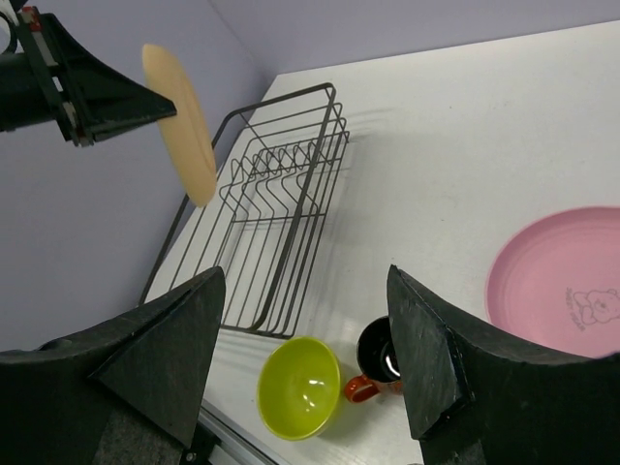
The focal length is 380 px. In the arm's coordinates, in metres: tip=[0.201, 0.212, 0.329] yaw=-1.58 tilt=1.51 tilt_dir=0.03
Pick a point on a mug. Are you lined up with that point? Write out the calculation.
Mug: at (380, 377)
Spot straight below the gripper: (485, 414)
Offset right in the picture: about -0.090 m
Offset up in the picture: about 0.038 m
Picture right, in the arm's axes = (cos(yaw), sin(yaw)) = (cos(-1.58), sin(-1.58)) = (-0.009, -1.000)
Picture up, in the arm's axes = (-sin(yaw), cos(yaw)) = (1.000, -0.009)
Move = offset right * picture right + offset up * picture up = -0.090 * (-0.009, -1.000) + 0.038 * (1.000, -0.009) = (0.039, 0.090) m
New position = tip + move = (0.201, 0.212) + (0.039, 0.090) = (0.240, 0.302) m
Length of the move = sqrt(0.039^2 + 0.090^2) = 0.098 m
Lined up (within 0.02 m)? 0.098 >= 0.02, so no
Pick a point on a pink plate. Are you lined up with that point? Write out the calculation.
Pink plate: at (554, 276)
Spot straight below the gripper: (485, 414)
Offset right in the picture: about 0.100 m
Offset up in the picture: about 0.123 m
Picture right, in the arm's axes = (cos(yaw), sin(yaw)) = (cos(-1.58), sin(-1.58)) = (-0.009, -1.000)
Picture up, in the arm's axes = (-sin(yaw), cos(yaw)) = (1.000, -0.009)
Move = offset right * picture right + offset up * picture up = 0.100 * (-0.009, -1.000) + 0.123 * (1.000, -0.009) = (0.122, -0.101) m
New position = tip + move = (0.201, 0.212) + (0.122, -0.101) = (0.323, 0.111) m
Length of the move = sqrt(0.122^2 + (-0.101)^2) = 0.158 m
Lined up (within 0.02 m)? 0.158 >= 0.02, so no
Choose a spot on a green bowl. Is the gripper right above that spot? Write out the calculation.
Green bowl: at (297, 396)
Spot straight below the gripper: (485, 414)
Offset right in the picture: about -0.205 m
Offset up in the picture: about 0.034 m
Picture right, in the arm's axes = (cos(yaw), sin(yaw)) = (cos(-1.58), sin(-1.58)) = (-0.009, -1.000)
Picture up, in the arm's axes = (-sin(yaw), cos(yaw)) = (1.000, -0.009)
Move = offset right * picture right + offset up * picture up = -0.205 * (-0.009, -1.000) + 0.034 * (1.000, -0.009) = (0.036, 0.205) m
New position = tip + move = (0.201, 0.212) + (0.036, 0.205) = (0.237, 0.417) m
Length of the move = sqrt(0.036^2 + 0.205^2) = 0.208 m
Lined up (within 0.02 m)? 0.208 >= 0.02, so no
